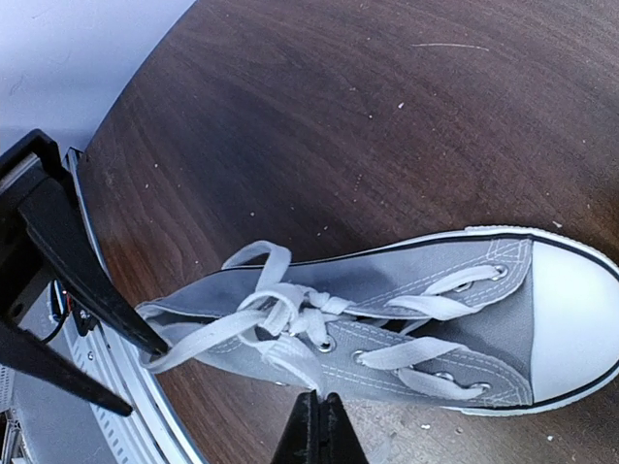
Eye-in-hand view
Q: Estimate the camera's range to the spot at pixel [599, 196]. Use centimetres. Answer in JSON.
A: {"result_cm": 13}
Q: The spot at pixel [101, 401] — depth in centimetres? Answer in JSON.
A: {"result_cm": 9}
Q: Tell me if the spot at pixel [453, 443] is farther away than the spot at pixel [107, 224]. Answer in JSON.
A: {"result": false}
